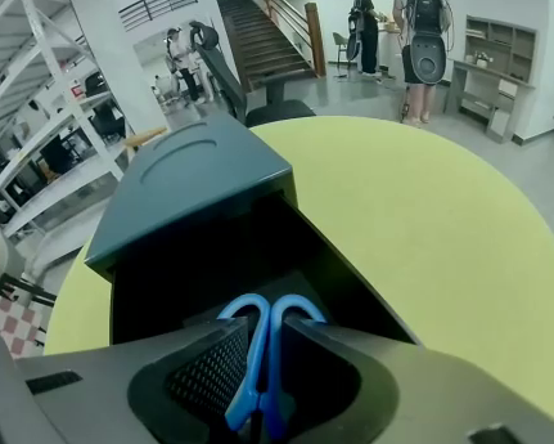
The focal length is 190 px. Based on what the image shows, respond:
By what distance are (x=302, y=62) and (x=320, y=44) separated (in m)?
0.502

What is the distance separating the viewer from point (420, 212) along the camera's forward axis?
157 millimetres

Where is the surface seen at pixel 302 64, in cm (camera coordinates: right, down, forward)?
(47.2, -271.6, 282.2)

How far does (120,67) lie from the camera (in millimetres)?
869

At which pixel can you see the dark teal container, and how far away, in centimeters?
(201, 178), 13.0 centimeters

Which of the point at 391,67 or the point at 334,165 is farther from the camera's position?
the point at 391,67

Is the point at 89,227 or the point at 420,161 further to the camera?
the point at 89,227

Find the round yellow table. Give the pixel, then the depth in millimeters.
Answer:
(438,237), 137 millimeters

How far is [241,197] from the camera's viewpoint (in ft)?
0.375

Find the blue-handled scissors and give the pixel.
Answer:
[248, 384]

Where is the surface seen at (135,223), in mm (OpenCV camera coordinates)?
(-92, 1, 109)

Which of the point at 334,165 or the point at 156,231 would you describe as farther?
the point at 334,165

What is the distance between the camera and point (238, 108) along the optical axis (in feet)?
3.379

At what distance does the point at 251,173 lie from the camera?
0.394 ft

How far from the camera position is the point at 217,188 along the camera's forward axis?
0.381 ft

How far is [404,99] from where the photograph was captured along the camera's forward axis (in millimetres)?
1687

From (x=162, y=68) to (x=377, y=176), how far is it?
6.889 metres

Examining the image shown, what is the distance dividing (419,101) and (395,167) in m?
2.269

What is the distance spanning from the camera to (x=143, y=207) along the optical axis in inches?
4.72

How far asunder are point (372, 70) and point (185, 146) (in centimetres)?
353.9
